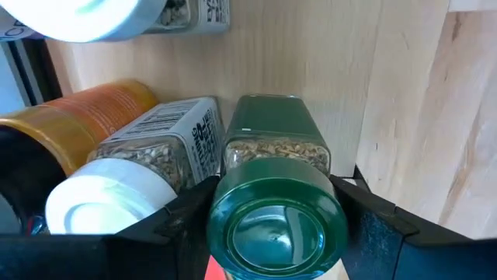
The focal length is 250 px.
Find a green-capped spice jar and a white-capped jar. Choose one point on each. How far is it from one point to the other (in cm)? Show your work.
Green-capped spice jar: at (276, 226), depth: about 7.3 cm
White-capped jar: at (74, 20), depth: about 5.7 cm
Offset across the image: about 7.1 cm
Depth offset = 7.3 - 5.7 = 1.6 cm
Straight-line distance = sqrt(offset across the image^2 + depth offset^2) = sqrt(7.1^2 + 1.6^2) = 7.3 cm
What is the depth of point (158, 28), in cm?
7.5
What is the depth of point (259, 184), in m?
0.070
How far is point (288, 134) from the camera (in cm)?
9.9
